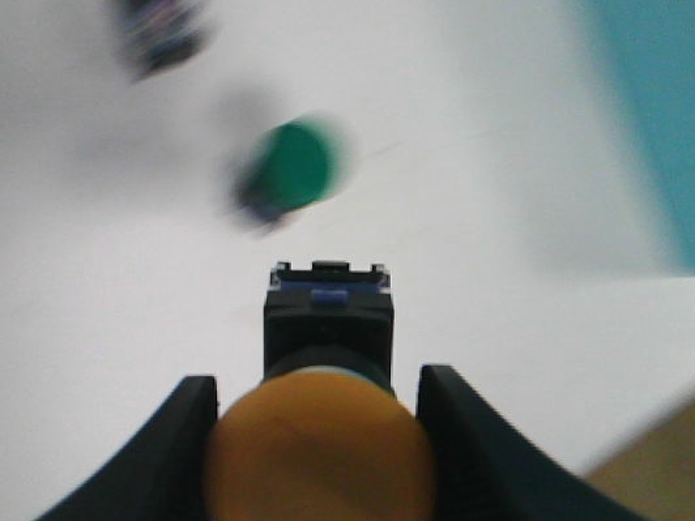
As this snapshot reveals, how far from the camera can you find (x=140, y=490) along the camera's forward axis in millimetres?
78

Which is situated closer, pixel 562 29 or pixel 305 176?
pixel 305 176

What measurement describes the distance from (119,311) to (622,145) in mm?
326

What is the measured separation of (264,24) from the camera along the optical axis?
13.74 inches

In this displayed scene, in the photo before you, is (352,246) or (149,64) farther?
(352,246)

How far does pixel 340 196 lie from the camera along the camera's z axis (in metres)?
0.357

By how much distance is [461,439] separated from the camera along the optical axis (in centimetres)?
9.4

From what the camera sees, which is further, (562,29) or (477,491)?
(562,29)

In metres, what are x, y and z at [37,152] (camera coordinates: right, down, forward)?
(-0.150, -0.053, 0.308)

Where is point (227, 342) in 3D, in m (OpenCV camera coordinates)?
(-0.062, 0.042, 0.331)

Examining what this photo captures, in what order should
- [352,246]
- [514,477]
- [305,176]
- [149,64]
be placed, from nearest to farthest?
[514,477] → [305,176] → [149,64] → [352,246]

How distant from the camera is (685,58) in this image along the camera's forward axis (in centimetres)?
37.5

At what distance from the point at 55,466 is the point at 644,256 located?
364mm

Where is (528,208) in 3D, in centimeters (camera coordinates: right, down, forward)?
(11.1, -3.2, 39.6)

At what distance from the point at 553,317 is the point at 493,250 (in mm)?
57

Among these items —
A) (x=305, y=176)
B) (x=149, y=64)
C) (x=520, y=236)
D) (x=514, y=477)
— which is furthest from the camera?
(x=520, y=236)

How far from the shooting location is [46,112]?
12.20 inches

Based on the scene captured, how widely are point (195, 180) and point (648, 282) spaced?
0.295 m

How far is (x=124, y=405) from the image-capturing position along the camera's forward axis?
0.312 metres

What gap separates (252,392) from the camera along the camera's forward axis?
0.344ft

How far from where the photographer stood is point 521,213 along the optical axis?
1.294 ft

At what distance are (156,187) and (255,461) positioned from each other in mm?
252

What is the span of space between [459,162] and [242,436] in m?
0.308
